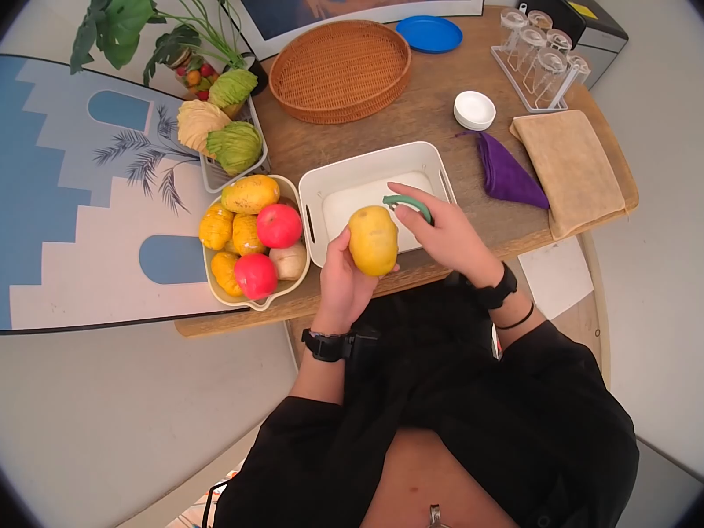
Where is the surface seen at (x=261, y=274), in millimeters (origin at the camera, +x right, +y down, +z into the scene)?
(-144, 17, 420)

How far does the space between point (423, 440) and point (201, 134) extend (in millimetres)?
616

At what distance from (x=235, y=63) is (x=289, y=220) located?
0.47 metres

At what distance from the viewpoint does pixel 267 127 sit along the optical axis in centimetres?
58.3

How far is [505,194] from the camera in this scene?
0.46 metres

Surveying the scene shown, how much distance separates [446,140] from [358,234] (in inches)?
13.61

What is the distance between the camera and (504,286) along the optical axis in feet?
0.95

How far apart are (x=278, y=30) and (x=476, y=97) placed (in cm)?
59.0

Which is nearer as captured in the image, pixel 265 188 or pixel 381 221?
pixel 381 221

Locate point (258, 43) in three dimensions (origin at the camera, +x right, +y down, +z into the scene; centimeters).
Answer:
(-27.2, -62.3, 54.7)

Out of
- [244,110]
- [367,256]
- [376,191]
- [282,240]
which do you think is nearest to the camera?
[367,256]

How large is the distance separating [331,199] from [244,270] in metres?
0.22

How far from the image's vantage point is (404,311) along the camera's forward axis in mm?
610

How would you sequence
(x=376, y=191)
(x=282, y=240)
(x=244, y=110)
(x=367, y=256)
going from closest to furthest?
1. (x=367, y=256)
2. (x=282, y=240)
3. (x=376, y=191)
4. (x=244, y=110)

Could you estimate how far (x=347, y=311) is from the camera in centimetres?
34.9

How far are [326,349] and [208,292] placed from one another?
0.880ft

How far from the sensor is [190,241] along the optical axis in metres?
0.46

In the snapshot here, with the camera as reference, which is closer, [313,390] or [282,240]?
[313,390]

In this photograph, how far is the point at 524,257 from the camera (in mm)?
1160

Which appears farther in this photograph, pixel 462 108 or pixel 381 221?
pixel 462 108

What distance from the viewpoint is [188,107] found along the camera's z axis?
41.6 centimetres

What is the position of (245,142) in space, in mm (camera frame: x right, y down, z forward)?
(-190, -214, 423)

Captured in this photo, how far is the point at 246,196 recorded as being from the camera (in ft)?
1.39
